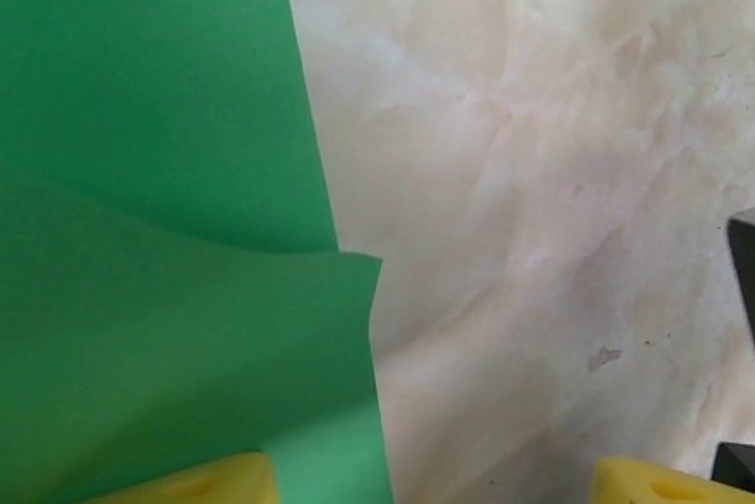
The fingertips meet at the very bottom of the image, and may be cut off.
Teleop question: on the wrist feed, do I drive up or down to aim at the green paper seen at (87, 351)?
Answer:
up
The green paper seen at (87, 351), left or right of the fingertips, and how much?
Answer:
3.8 centimeters left
